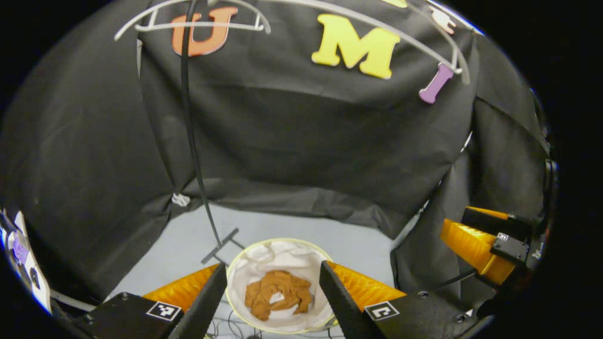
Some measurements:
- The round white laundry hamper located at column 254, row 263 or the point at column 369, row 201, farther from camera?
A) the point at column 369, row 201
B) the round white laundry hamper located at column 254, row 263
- A
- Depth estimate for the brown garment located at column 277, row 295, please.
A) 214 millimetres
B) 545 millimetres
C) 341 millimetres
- B
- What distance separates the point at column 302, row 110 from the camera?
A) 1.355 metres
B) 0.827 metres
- B
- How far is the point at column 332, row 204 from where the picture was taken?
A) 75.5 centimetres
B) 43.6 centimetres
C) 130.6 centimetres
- C
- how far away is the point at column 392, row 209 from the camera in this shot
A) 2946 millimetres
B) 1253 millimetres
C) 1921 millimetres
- B
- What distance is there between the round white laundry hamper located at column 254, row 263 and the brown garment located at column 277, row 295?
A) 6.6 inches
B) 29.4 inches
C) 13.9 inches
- A
